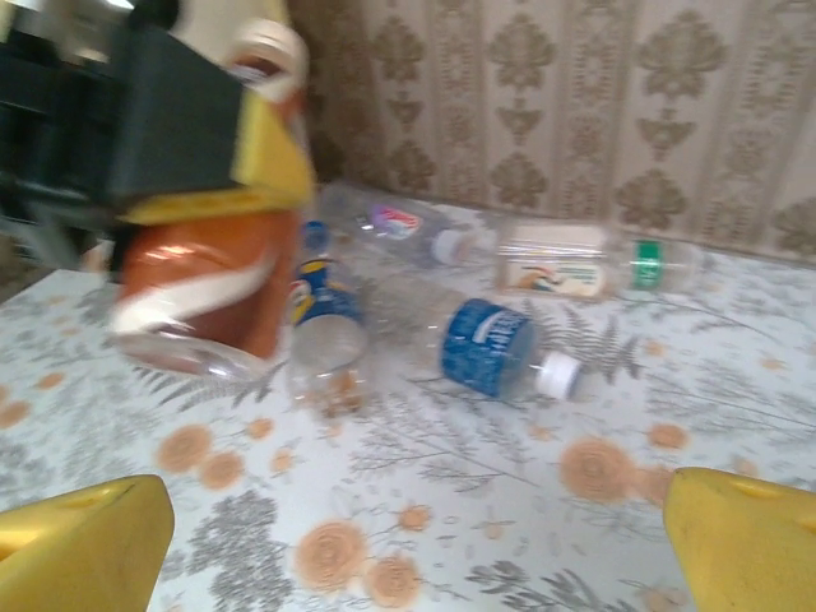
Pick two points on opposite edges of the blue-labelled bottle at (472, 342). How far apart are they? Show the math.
Real size ≈ 6.0 cm
Edges: (456, 380), (490, 302)
Size in pixels = √((490 - 456)² + (380 - 302)²) = 85 px
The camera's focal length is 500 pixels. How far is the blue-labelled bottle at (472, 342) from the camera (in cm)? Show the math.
Depth = focal length × real size / size in pixels = 500 × 6.0 / 85 = 35.3 cm
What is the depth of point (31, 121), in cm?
14.2
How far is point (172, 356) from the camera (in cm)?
17.5
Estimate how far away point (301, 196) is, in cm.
18.3
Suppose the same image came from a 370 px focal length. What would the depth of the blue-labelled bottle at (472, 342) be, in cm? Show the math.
Depth = focal length × real size / size in pixels = 370 × 6.0 / 85 = 26.1 cm
